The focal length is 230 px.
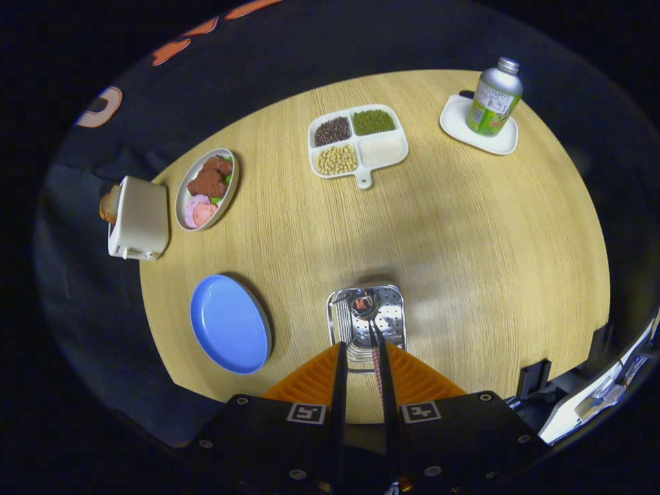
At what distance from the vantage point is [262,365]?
304mm

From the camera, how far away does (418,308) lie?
26.7cm

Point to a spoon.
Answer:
[364,304]

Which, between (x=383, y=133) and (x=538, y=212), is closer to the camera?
(x=538, y=212)

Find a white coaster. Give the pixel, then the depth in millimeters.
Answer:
(463, 126), 272 millimeters

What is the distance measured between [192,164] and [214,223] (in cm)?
26.1

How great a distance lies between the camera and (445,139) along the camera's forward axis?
0.921 ft

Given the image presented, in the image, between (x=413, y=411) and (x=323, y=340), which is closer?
(x=413, y=411)

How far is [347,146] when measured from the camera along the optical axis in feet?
1.057

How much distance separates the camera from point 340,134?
33.2cm

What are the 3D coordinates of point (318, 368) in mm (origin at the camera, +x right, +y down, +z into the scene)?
(-8, 74, 105)

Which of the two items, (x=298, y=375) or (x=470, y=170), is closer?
(x=298, y=375)

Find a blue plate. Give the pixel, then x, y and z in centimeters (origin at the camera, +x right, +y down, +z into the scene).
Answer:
[229, 323], at (-18.6, 15.2, 35.7)

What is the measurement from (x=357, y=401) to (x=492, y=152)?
492 mm

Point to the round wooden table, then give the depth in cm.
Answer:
(487, 240), 24.5 cm

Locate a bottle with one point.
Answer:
(496, 96)

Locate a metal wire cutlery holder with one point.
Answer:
(397, 298)

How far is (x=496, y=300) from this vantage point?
231 millimetres

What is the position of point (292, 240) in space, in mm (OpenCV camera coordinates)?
(-57, -13, 341)

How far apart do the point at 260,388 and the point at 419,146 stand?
55.2 centimetres

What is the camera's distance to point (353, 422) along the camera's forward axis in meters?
0.268

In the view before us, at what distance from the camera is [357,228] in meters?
0.308

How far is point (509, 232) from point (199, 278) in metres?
0.549
